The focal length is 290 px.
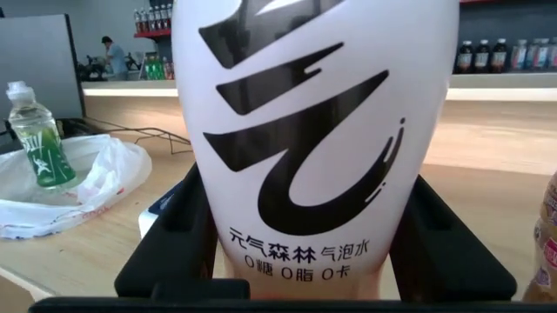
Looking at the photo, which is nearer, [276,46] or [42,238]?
[276,46]

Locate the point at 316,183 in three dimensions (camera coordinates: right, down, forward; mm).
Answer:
(9, 6, 64)

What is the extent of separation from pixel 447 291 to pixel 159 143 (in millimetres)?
864

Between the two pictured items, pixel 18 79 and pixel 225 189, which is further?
pixel 18 79

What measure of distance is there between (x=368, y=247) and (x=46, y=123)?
28.00 inches

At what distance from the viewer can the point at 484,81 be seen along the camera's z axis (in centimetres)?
46.2

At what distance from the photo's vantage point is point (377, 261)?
0.086m

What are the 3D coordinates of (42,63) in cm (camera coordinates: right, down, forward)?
(-66.7, -26.3, 80.5)

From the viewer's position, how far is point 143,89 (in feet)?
2.350

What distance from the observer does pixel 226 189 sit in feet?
0.239

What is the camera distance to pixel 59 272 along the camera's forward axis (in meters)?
0.396

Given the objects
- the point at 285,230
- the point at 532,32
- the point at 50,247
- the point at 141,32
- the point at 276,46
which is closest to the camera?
the point at 276,46

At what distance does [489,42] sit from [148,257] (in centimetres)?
215.4

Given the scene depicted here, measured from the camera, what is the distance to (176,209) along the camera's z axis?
88 millimetres

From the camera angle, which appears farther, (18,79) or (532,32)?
(532,32)

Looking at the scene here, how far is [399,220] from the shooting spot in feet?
0.277

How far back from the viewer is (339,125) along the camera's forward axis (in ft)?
0.190

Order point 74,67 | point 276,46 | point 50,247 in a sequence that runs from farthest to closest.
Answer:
point 74,67 > point 50,247 > point 276,46

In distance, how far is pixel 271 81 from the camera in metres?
0.054

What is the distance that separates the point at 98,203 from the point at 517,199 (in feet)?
2.227

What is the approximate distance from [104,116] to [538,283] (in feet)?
3.733

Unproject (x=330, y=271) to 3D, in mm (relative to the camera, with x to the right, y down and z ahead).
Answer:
(15, 32, 79)

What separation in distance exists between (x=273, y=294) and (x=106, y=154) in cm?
65.2
